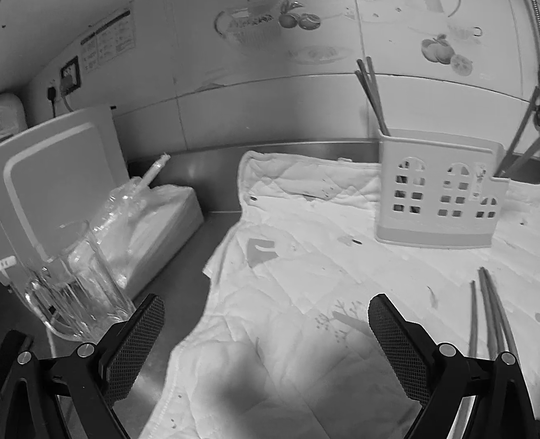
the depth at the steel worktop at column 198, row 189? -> Approx. 458 mm.
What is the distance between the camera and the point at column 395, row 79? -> Approx. 316 mm.
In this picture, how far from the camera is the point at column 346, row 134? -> Approx. 383 mm.
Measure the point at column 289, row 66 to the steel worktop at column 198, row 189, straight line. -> Approx. 271 mm.
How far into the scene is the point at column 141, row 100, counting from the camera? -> Approx. 419 mm.
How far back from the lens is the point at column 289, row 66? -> Approx. 346 mm.
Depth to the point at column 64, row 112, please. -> Approx. 447 mm.
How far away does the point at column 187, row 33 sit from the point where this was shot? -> Approx. 338 mm.
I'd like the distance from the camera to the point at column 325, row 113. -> Approx. 374 mm.
